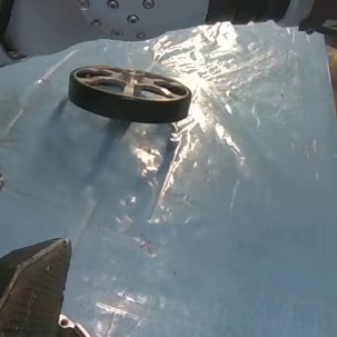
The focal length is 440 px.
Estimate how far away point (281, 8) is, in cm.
22.1
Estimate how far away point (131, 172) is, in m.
0.271
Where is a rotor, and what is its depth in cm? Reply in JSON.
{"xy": [130, 92], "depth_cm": 26.9}
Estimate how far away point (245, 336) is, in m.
0.212
